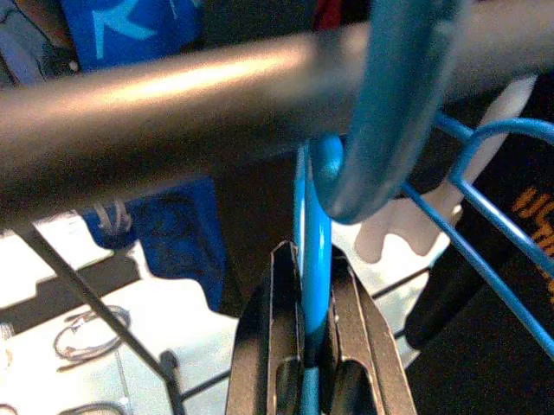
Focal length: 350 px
lens-to-surface at column 408, row 17 distance (centimetres): 6.0
the surface at column 308, row 380/the surface at column 28, row 379 closer to camera: surface at column 308, row 380
the surface at column 18, row 365 distance from lens (centimetres): 90.3
distance the surface at column 382, row 400 to the surface at column 327, row 304 (centimetres): 2.0
distance between the surface at column 168, row 399 and the surface at column 308, row 380 (centimetres): 92.6
